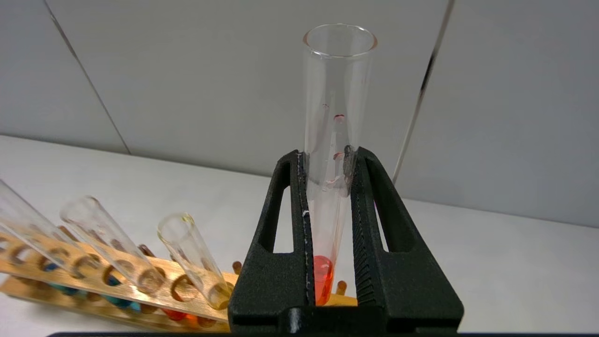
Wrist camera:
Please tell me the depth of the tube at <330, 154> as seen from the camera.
114 millimetres
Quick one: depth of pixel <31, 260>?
252 millimetres
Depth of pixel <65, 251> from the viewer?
244 millimetres
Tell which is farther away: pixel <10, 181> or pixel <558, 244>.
pixel <10, 181>
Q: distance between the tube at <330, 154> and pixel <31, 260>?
285 millimetres
